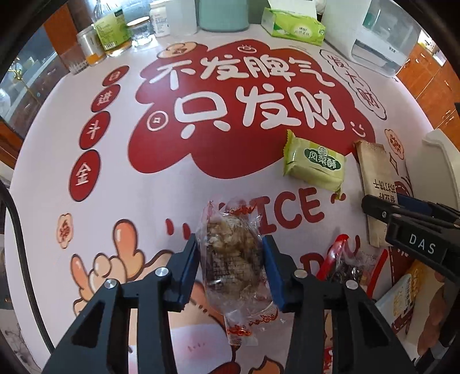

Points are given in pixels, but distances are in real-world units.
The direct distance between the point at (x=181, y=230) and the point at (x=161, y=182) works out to five centimetres.
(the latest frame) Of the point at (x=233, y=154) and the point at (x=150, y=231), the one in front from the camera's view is the point at (x=150, y=231).
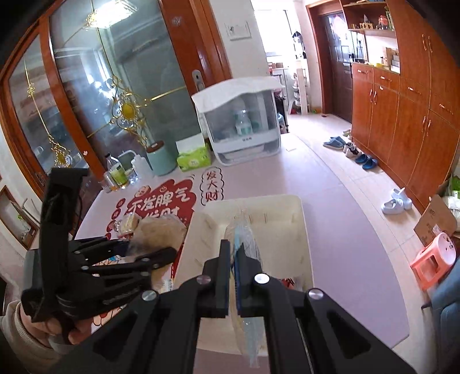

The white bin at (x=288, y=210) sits forty centimetres from the camera.
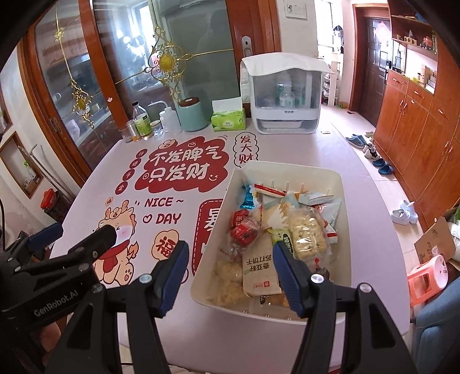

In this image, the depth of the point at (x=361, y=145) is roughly one hundred fifty-eight centimetres.
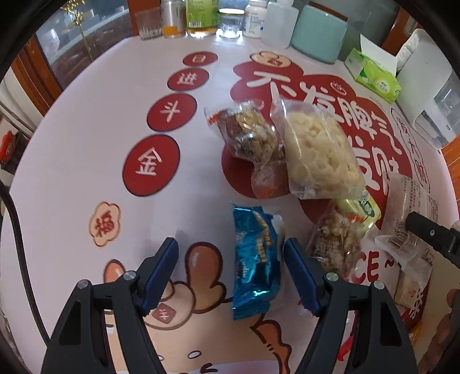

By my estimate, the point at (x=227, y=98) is eighteen centimetres from the camera.
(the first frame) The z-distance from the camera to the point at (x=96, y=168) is fifteen centimetres.
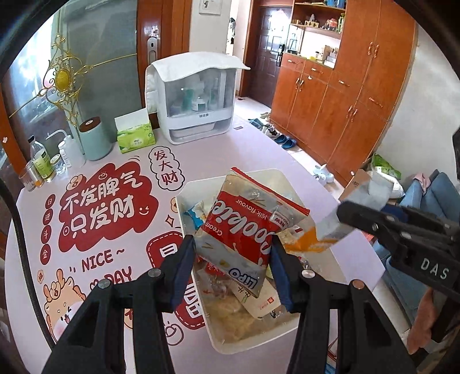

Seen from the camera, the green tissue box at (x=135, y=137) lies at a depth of fifty centimetres.
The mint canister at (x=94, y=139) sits forty-four centimetres from the camera.
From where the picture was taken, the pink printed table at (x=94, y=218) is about thirty-five centimetres away.
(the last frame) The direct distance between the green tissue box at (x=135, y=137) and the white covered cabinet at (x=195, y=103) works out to twenty-three centimetres.
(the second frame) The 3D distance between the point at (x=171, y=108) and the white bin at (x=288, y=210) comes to sixty-three centimetres.
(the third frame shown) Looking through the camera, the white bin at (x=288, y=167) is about thirty-eight centimetres away.
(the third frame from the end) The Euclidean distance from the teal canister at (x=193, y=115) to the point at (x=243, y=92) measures twenty-two centimetres.
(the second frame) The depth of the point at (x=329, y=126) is two hundred eighteen centimetres.
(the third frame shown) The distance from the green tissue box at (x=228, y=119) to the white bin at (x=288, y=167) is thirty-seven centimetres.
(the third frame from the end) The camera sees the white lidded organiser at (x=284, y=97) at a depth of fifty centimetres.
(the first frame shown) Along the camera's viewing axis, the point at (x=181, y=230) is thirteen centimetres out.
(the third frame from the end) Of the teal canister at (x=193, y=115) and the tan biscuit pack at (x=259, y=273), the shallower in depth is the tan biscuit pack.
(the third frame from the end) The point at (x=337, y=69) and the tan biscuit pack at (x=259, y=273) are three hundred twenty-nine centimetres apart.
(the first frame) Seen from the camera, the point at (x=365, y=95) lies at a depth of twenty-one centimetres.
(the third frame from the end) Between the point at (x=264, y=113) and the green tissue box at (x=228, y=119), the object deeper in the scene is the green tissue box at (x=228, y=119).
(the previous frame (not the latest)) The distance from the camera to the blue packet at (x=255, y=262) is nine centimetres.
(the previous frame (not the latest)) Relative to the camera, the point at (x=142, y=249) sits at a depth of twelve centimetres.
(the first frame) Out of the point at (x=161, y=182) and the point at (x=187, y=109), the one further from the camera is the point at (x=187, y=109).
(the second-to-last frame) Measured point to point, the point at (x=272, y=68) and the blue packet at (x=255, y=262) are twenty-seven centimetres apart.
